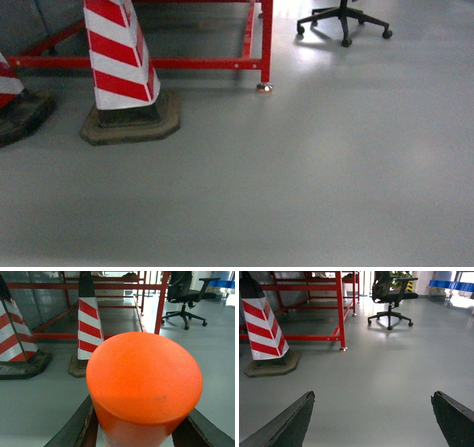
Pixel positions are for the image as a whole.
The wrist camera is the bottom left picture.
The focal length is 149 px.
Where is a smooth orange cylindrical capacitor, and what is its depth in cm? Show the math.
Pixel: (144, 385)
Edge pixels: (88, 389), (202, 389)
Size in pixels = 202 − 88 = 114 px
Physical size ≈ 4.7 cm
Depth = focal length × physical size ÷ size in pixels = 149 × 4.7 ÷ 114 = 6.1 cm
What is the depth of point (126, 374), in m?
0.06
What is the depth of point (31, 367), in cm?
106.0
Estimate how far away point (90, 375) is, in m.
0.06
